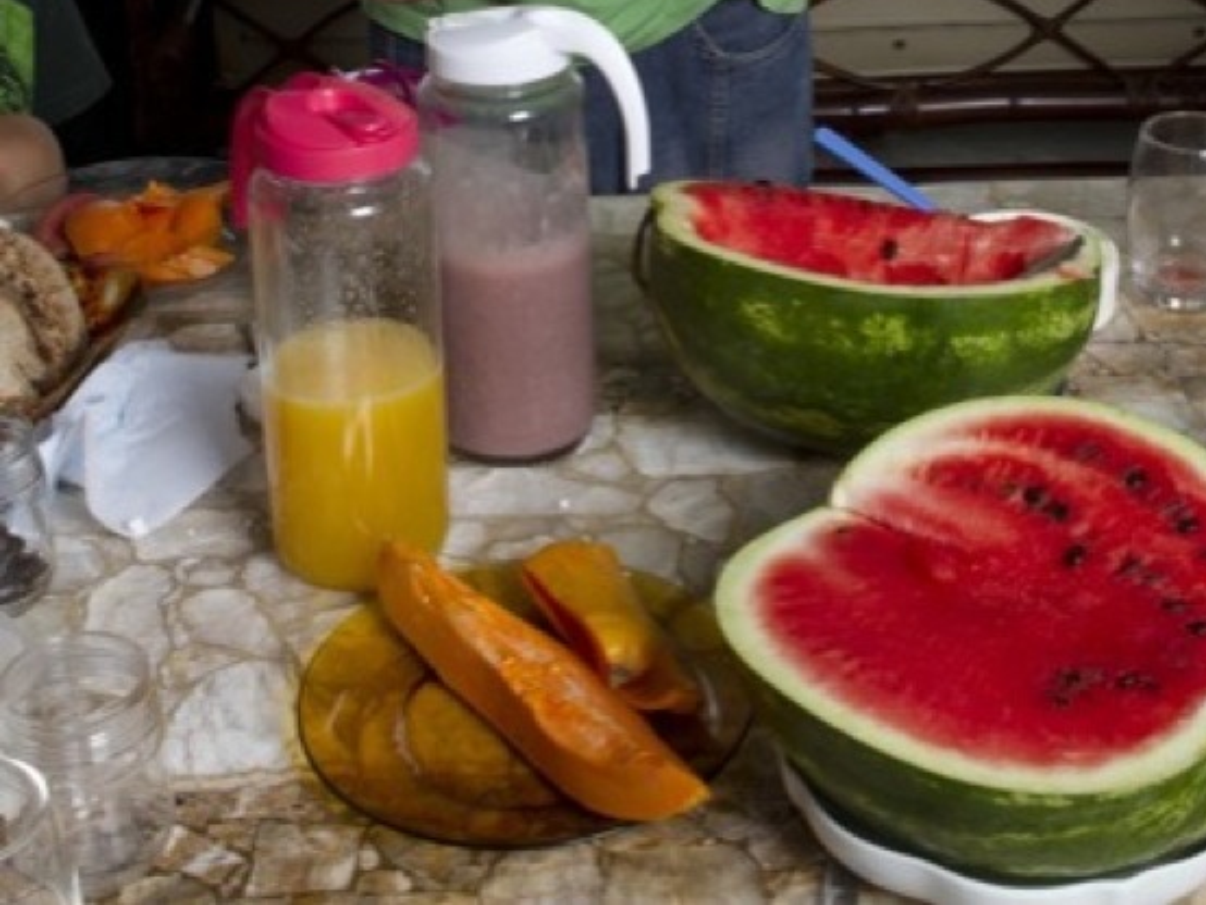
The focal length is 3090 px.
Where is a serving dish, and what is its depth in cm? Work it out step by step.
Position in the image: (466, 801)
Edge pixels: (301, 740), (745, 697)
Apparent size = √((745 - 301)² + (740 - 697)²) = 446 px
Actual size ≈ 20.8 cm
Distance = focal length × actual size / apparent size = 3090 × 20.8 / 446 = 144.1 cm
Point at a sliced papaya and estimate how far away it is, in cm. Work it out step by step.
Position in the image: (536, 695)
Edge pixels: (379, 564), (680, 812)
Apparent size = √((680 - 379)² + (812 - 564)²) = 390 px
Actual size ≈ 18.0 cm
Distance = focal length × actual size / apparent size = 3090 × 18.0 / 390 = 142.6 cm
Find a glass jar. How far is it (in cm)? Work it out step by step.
Position in the image: (345, 329)
Edge pixels: (327, 77), (362, 586)
Apparent size = √((362 - 327)² + (586 - 77)²) = 510 px
Actual size ≈ 25.4 cm
Distance = focal length × actual size / apparent size = 3090 × 25.4 / 510 = 153.9 cm
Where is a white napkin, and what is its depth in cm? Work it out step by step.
Position in the image: (149, 434)
Edge pixels: (79, 486), (247, 357)
Apparent size = √((247 - 79)² + (486 - 357)²) = 212 px
Actual size ≈ 11.4 cm
Distance = focal length × actual size / apparent size = 3090 × 11.4 / 212 = 166.2 cm
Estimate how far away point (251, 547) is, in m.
1.595
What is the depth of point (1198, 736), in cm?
131.6
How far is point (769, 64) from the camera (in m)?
2.215
